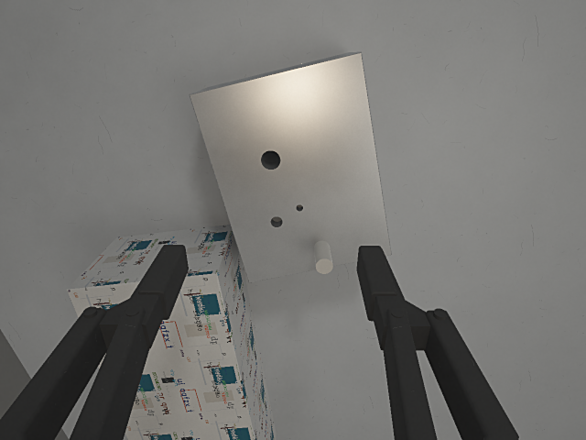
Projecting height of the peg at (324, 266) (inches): 1.0 inches
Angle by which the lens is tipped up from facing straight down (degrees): 23 degrees
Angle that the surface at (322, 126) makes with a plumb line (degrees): 90 degrees
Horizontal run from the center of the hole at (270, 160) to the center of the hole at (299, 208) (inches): 1.4 inches
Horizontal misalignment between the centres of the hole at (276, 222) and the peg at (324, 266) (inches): 1.4 inches
